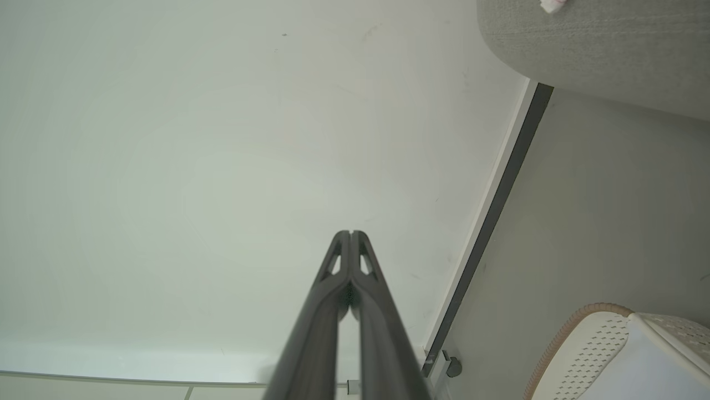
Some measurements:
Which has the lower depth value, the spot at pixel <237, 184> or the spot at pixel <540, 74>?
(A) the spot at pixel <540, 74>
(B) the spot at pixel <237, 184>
A
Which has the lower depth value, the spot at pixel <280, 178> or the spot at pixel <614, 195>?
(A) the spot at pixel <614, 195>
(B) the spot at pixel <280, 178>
A
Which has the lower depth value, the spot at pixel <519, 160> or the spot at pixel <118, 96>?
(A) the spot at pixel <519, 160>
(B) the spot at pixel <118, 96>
B
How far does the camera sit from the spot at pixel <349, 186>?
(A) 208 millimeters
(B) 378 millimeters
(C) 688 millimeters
C
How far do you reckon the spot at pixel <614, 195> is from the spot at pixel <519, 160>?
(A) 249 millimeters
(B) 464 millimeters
A
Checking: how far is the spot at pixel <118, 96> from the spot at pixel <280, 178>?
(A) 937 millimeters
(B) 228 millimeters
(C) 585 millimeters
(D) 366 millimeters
D
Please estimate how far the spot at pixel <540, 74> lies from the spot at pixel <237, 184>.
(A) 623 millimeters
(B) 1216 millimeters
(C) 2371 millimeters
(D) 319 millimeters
A
